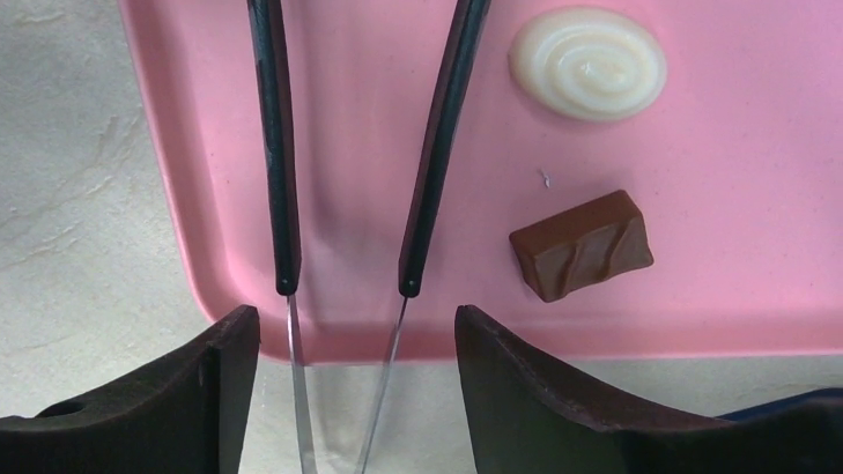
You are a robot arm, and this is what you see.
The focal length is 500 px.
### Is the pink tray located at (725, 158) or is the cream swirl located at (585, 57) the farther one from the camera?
pink tray

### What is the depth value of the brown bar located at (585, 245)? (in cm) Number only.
14.2

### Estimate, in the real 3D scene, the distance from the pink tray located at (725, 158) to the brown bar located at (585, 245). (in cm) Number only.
4.8

